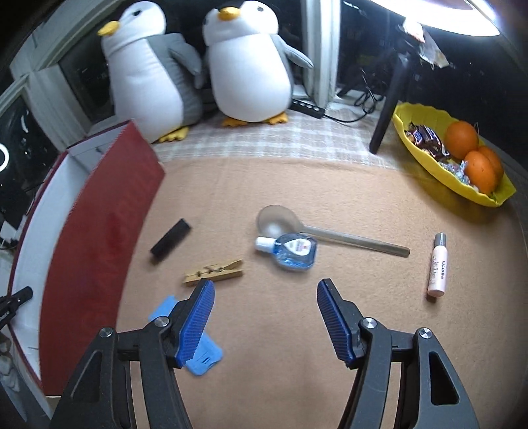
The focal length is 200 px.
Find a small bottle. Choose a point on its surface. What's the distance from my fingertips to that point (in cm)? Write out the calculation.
Where the fingertips would meet: pixel (266, 285), depth ~ 12.9 cm
Small bottle: pixel (294, 250), depth ~ 17.9 cm
Forward = object depth - fingertip depth = 17.9 - 12.9 = 5.0 cm
Right of the fingertips ~ 2.5 cm
Down from the fingertips ~ -1.7 cm
Straight-line distance = sqrt(forward**2 + right**2 + down**2) = sqrt(5.0**2 + 2.5**2 + (-1.7)**2) = 5.8 cm
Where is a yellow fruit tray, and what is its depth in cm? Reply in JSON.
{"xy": [406, 112], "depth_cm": 23.8}
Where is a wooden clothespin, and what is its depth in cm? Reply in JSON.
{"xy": [215, 271], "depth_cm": 18.3}
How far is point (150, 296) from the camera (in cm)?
18.6
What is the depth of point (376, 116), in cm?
29.8
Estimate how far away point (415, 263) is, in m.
0.175
